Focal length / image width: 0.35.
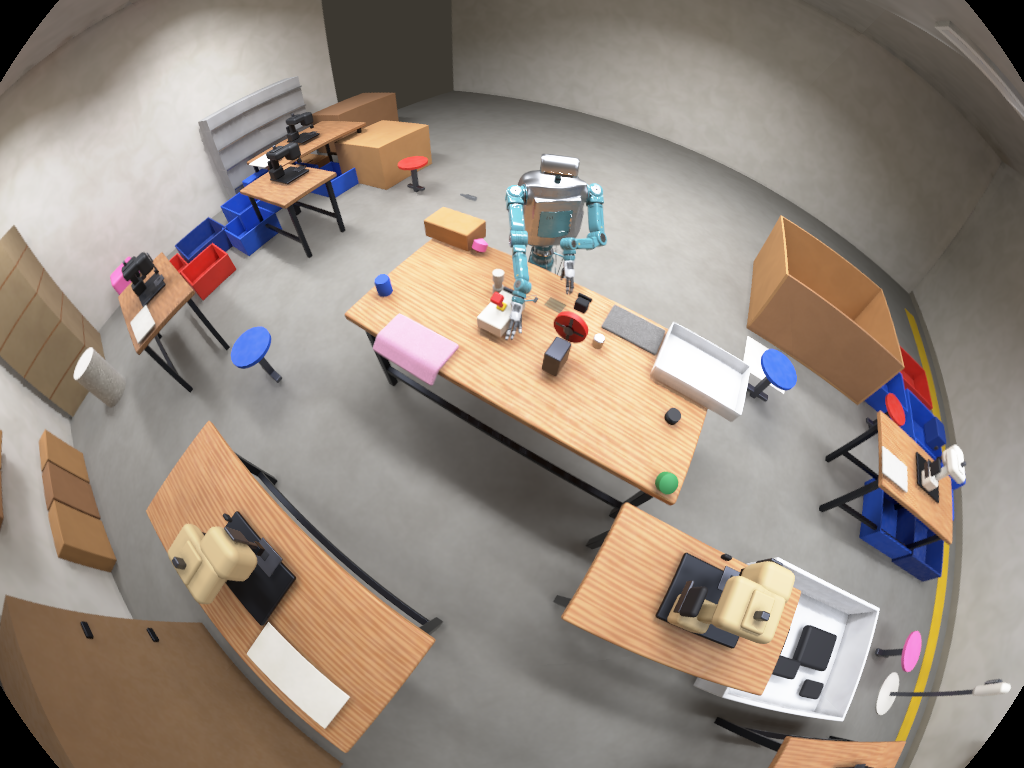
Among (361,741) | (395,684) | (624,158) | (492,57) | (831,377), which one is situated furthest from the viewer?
(492,57)

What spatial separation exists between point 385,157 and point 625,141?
14.057 ft

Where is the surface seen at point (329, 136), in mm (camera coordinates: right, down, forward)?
(-2353, -3191, 3423)

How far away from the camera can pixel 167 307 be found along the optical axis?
1.866m

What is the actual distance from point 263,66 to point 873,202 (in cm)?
1085.2

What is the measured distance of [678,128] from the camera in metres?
5.275

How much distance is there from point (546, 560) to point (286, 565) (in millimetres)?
1397

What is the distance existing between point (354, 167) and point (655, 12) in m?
6.021

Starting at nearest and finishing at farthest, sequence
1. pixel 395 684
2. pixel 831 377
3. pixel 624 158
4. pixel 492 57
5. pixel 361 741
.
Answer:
1. pixel 395 684
2. pixel 361 741
3. pixel 831 377
4. pixel 624 158
5. pixel 492 57

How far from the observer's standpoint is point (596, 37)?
4.495 metres

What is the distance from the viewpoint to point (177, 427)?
7.059 ft

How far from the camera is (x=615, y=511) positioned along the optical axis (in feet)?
6.357

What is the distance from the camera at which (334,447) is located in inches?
86.70

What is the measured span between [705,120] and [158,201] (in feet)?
30.699

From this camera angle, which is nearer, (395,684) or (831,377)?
(395,684)

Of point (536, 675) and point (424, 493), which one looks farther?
point (424, 493)

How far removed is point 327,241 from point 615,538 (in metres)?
3.857

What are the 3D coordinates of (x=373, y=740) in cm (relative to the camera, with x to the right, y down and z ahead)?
(-81.1, 208.9, 123.2)

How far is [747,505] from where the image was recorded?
2.075 m

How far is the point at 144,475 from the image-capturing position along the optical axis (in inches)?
74.16

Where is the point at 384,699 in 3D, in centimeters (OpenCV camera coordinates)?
(-47.5, 117.6, 90.7)

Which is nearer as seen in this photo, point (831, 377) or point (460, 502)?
point (460, 502)

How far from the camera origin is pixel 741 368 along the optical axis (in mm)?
1663
